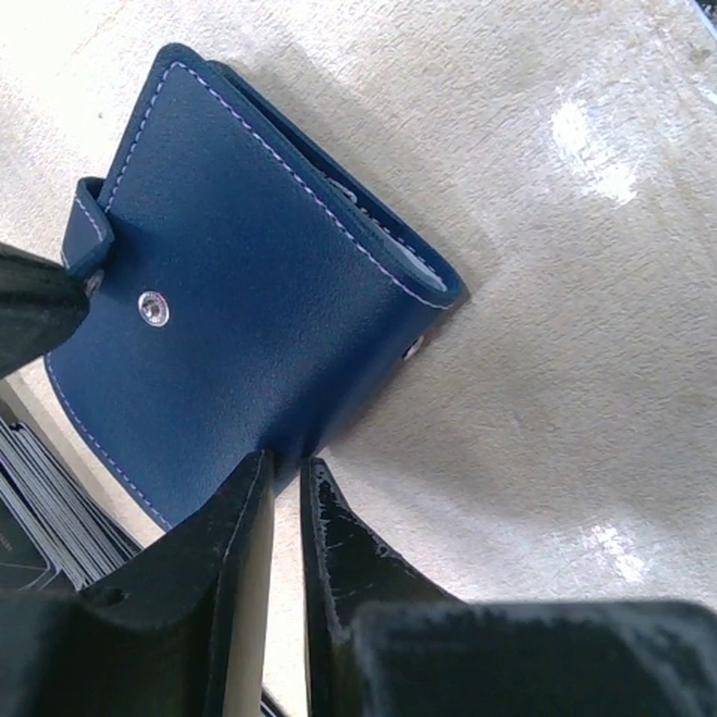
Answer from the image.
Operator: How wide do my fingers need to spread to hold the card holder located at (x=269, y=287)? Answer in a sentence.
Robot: In reality, the card holder located at (x=269, y=287) is 8.2 cm wide.
